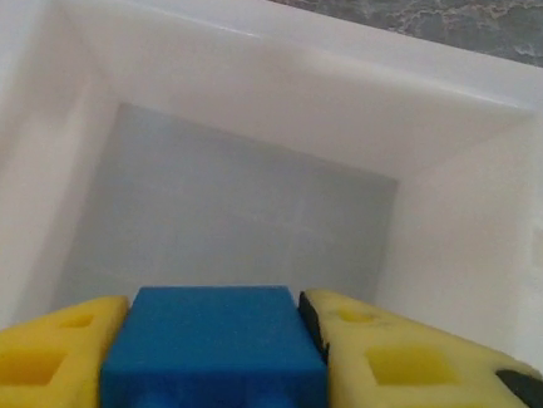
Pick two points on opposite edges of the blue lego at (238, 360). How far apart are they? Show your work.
Actual size: about 3.1 cm
Endpoints: (104, 360), (324, 360)
Size in pixels = 324 - 104 = 220 px
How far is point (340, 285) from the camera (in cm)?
15.8
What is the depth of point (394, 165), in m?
0.147
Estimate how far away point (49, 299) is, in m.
0.154
